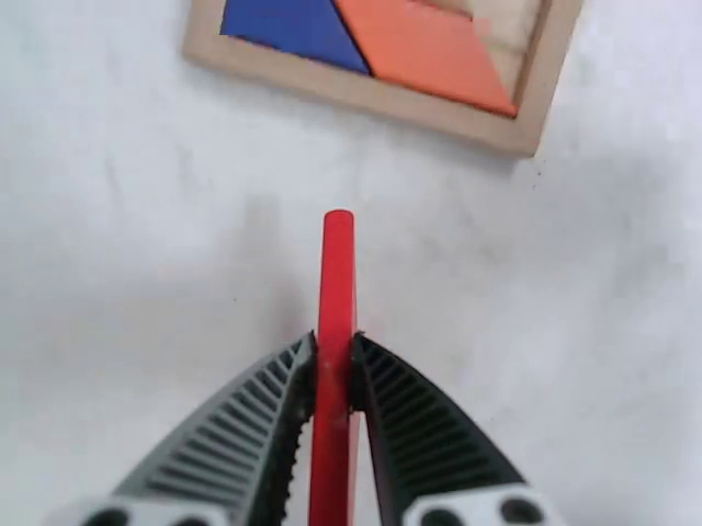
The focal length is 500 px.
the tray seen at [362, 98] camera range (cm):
15.8
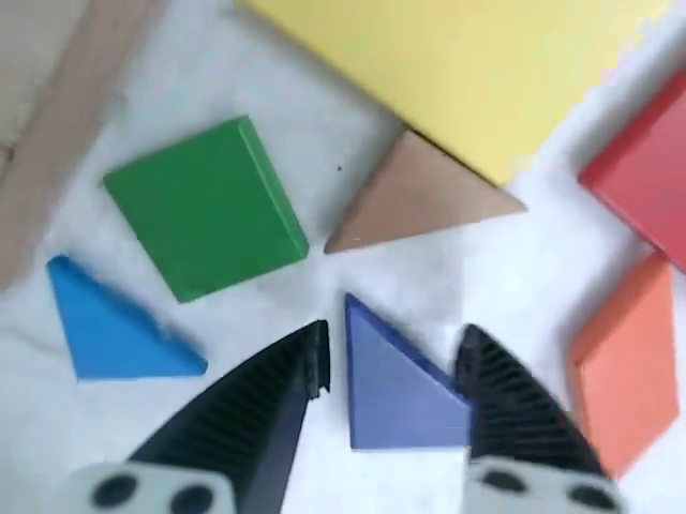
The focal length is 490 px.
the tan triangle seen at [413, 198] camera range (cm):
11.4
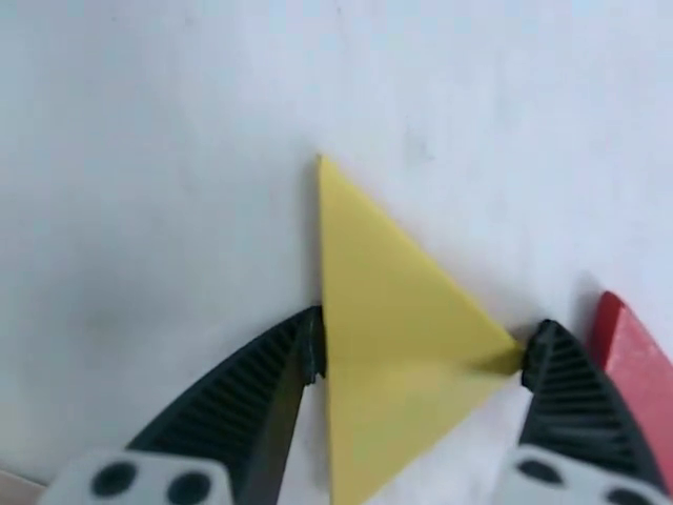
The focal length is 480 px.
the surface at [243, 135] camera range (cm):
10.9
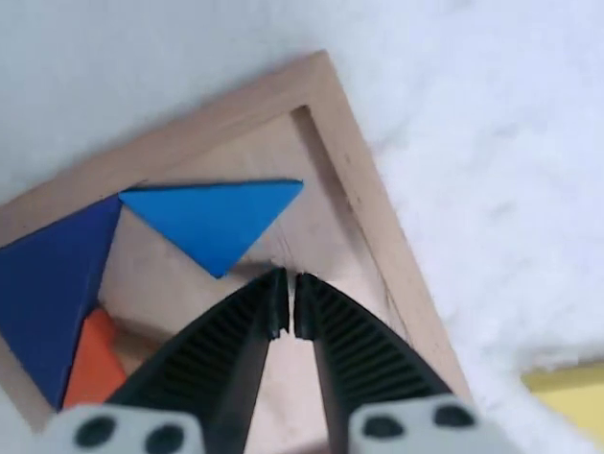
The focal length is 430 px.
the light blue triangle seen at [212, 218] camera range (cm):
12.5
